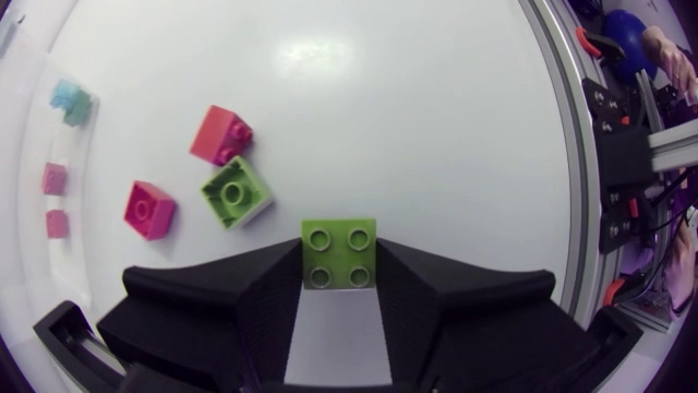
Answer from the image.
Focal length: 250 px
Q: Say the depth of the red brick at (221, 135). (in inches) Round it.
A: 5 inches
Q: Say the depth of the lime brick at (339, 253). (in inches) Round it.
A: 4 inches
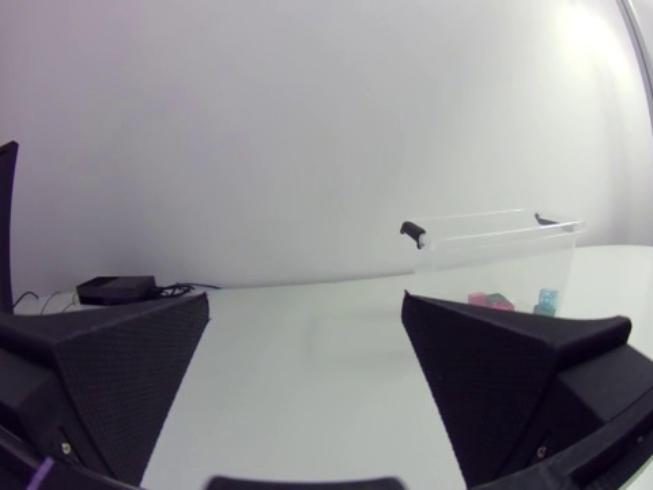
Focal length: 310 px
Q: Say the depth of the container at (495, 252). (in inches) Round it.
A: 14 inches
Q: Say the depth of the spot at (121, 297). (in inches) Round it.
A: 27 inches
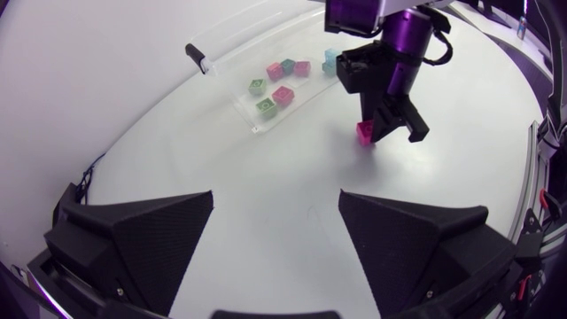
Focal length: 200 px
Q: Say the depth of the spot at (109, 151). (in inches) Round it.
A: 21 inches
Q: Say the depth of the spot at (277, 120). (in inches) Round it.
A: 15 inches
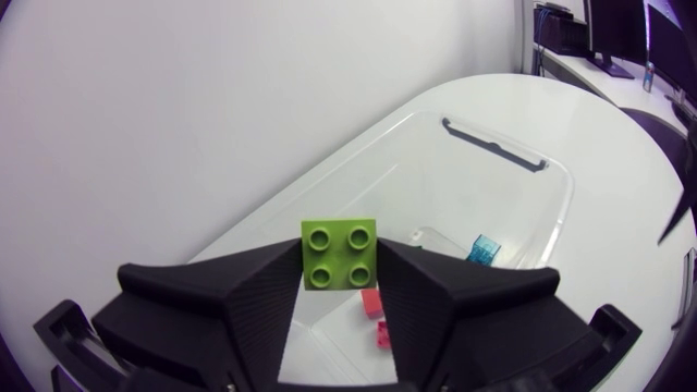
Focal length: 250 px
Q: Say the depth of the lime brick at (339, 255). (in inches) Round it.
A: 4 inches
Q: Say the depth of the spot at (365, 383). (in inches) Round it.
A: 8 inches
